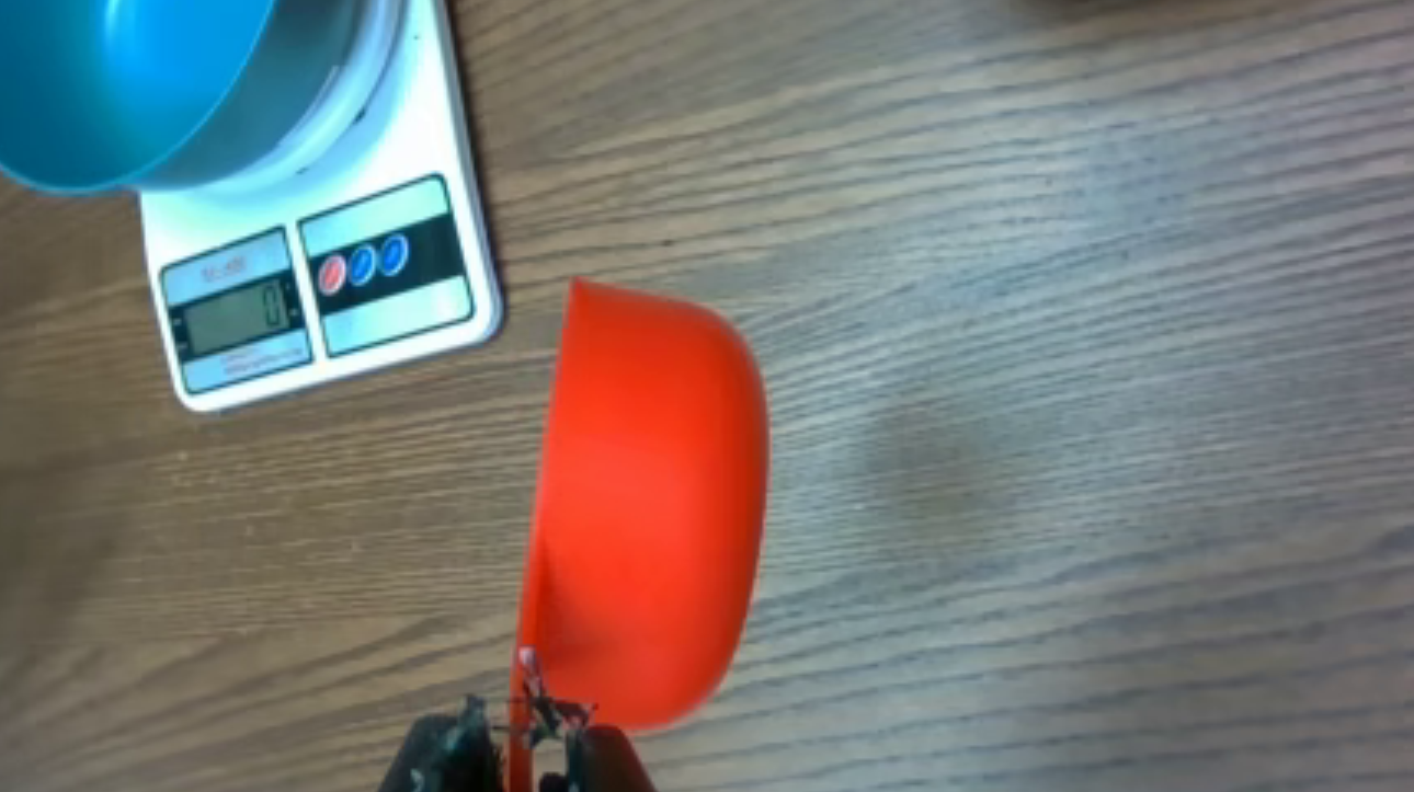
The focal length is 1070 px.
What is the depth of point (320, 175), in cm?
41.0
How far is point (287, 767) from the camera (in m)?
0.434
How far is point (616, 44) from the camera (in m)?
0.386
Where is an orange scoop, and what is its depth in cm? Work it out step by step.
Position in the image: (652, 458)
Opposite edges: (530, 562), (751, 593)
Size in pixels = sqrt((751 - 530)^2 + (593 - 562)^2) = 223 px
Actual size: about 2.7 cm
Distance = focal length * actual size / size in pixels = 1070 * 2.7 / 223 = 13.0 cm
